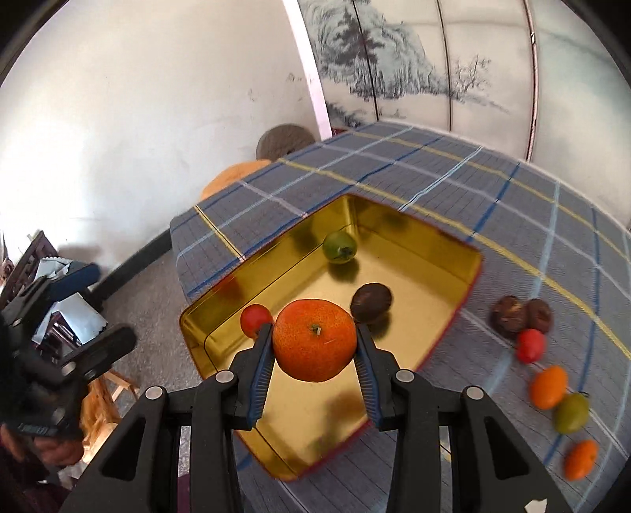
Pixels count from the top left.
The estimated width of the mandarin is 1.4 inches.
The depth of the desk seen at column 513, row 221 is 9.9 inches.
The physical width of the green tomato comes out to 1.4 inches.
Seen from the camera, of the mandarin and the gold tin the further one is the gold tin.
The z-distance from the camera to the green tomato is 9.5 inches.
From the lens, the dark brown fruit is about 7.6 inches away.
